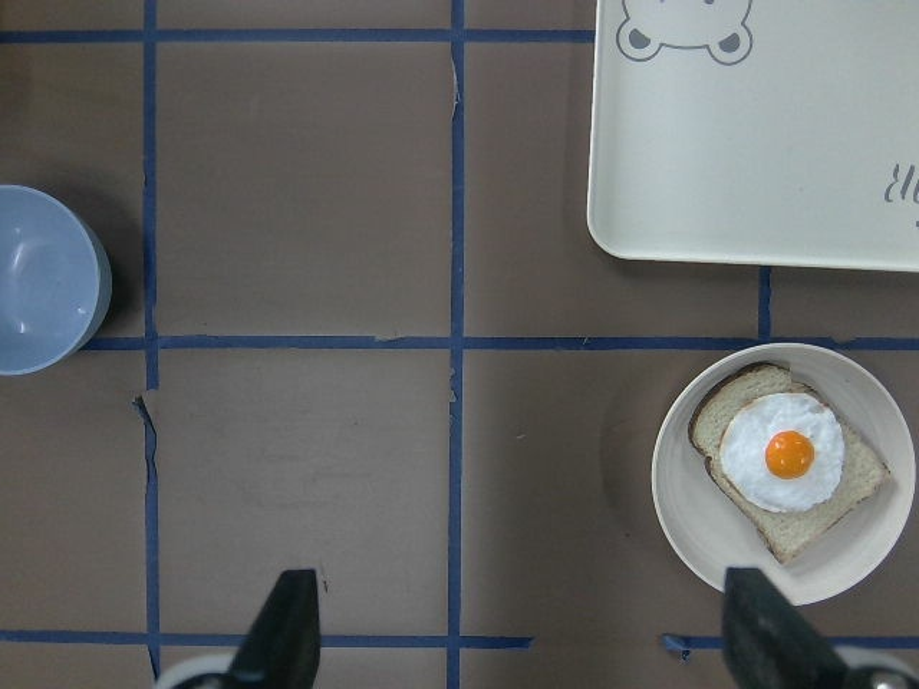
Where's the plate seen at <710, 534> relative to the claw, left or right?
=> right
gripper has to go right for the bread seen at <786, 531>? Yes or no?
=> yes
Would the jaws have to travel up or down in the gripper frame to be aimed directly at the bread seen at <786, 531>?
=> down
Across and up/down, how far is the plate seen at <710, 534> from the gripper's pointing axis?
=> 17.7 cm right, 12.9 cm down
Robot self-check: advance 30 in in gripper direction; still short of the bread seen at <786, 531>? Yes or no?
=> no
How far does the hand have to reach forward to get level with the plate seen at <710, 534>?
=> approximately 34.8 cm
